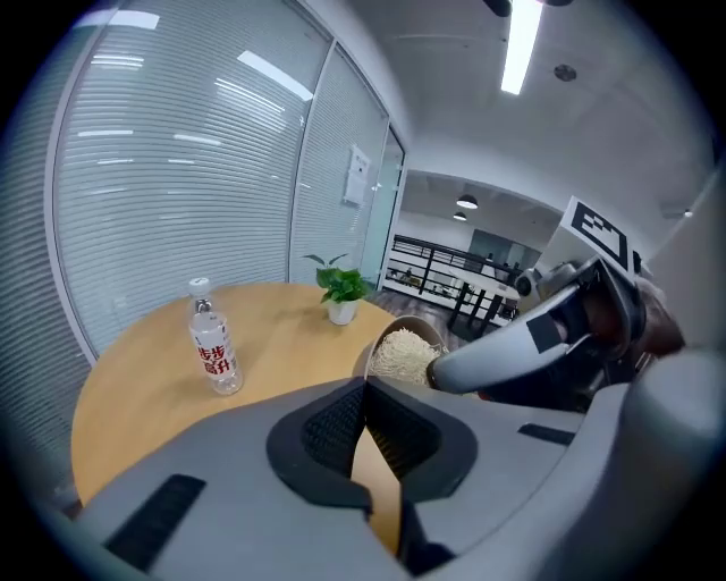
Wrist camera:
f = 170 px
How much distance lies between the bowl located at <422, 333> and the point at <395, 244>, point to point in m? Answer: about 3.18 metres
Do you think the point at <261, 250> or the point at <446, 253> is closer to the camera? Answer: the point at <261, 250>
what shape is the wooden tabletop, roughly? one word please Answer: round
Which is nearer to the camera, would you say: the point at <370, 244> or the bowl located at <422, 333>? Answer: the bowl located at <422, 333>
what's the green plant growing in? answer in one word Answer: pot
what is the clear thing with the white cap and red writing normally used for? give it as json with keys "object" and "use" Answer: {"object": "bottle", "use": "holding drinks"}
